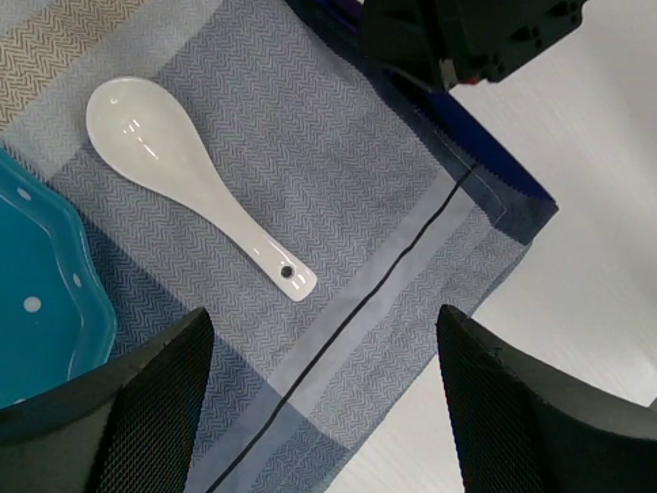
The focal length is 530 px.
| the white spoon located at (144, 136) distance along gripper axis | 11.5 cm |
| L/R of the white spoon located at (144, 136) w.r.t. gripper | left |
